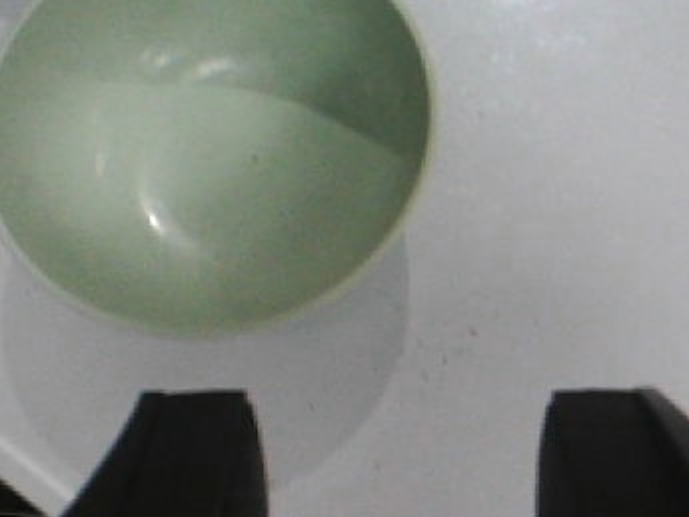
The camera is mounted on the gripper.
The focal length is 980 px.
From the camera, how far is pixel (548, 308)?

326 millimeters from the camera.

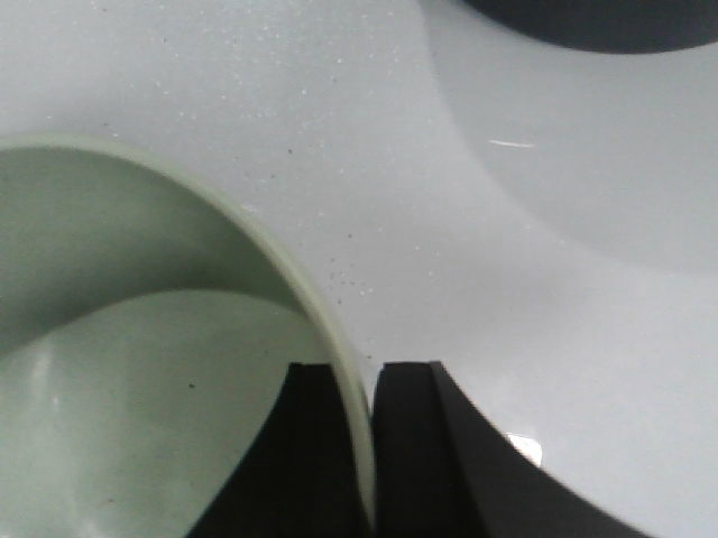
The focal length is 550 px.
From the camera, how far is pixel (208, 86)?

180 millimeters from the camera.

